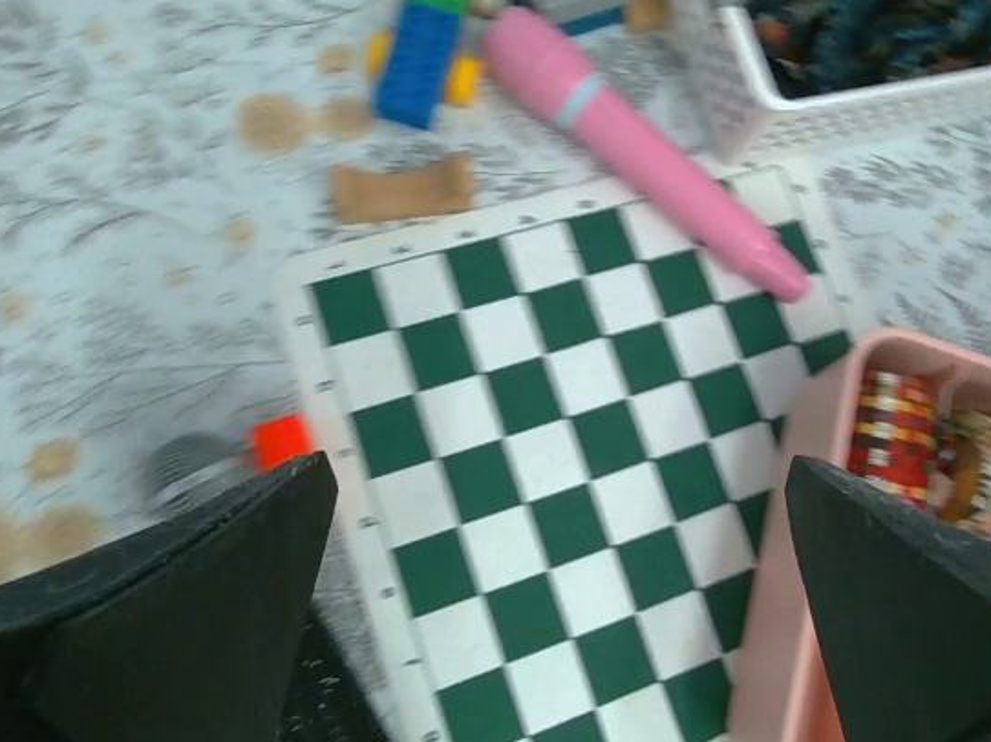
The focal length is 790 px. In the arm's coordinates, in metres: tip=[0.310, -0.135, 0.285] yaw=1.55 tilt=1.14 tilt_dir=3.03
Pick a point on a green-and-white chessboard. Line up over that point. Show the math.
Green-and-white chessboard: at (553, 373)
Going straight down, the gripper lands at: (454, 540)
Offset right in the image ~ 0.051 m
Offset up in the image ~ 0.092 m
Image right, in the arm's axes = (cos(yaw), sin(yaw)) = (cos(1.55), sin(1.55)) = (0.021, 1.000)
Image up, in the arm's axes = (-sin(yaw), cos(yaw)) = (-1.000, 0.021)
Move = offset right * image right + offset up * image up = 0.051 * (0.021, 1.000) + 0.092 * (-1.000, 0.021) = (-0.091, 0.053) m
Target = tip + move = (0.310, -0.135) + (-0.091, 0.053) = (0.219, -0.082) m
Distance to move = sqrt((-0.091)**2 + 0.053**2) = 0.105 m
Already lined up (within 0.02 m)? 0.105 >= 0.02, so no
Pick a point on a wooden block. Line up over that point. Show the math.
Wooden block: at (428, 190)
Going straight down, the gripper lands at: (454, 540)
Offset right in the image ~ -0.022 m
Offset up in the image ~ 0.191 m
Image right, in the arm's axes = (cos(yaw), sin(yaw)) = (cos(1.55), sin(1.55)) = (0.021, 1.000)
Image up, in the arm's axes = (-sin(yaw), cos(yaw)) = (-1.000, 0.021)
Move = offset right * image right + offset up * image up = -0.022 * (0.021, 1.000) + 0.191 * (-1.000, 0.021) = (-0.191, -0.018) m
Target = tip + move = (0.310, -0.135) + (-0.191, -0.018) = (0.119, -0.153) m
Distance to move = sqrt((-0.191)**2 + (-0.018)**2) = 0.192 m
Already lined up (within 0.02 m)? 0.192 >= 0.02, so no
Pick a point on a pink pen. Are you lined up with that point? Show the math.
Pink pen: at (536, 63)
Going straight down, the gripper lands at: (454, 540)
Offset right in the image ~ 0.033 m
Offset up in the image ~ 0.261 m
Image right, in the arm's axes = (cos(yaw), sin(yaw)) = (cos(1.55), sin(1.55)) = (0.021, 1.000)
Image up, in the arm's axes = (-sin(yaw), cos(yaw)) = (-1.000, 0.021)
Move = offset right * image right + offset up * image up = 0.033 * (0.021, 1.000) + 0.261 * (-1.000, 0.021) = (-0.260, 0.038) m
Target = tip + move = (0.310, -0.135) + (-0.260, 0.038) = (0.050, -0.097) m
Distance to move = sqrt((-0.260)**2 + 0.038**2) = 0.263 m
Lined up (within 0.02 m)? 0.263 >= 0.02, so no
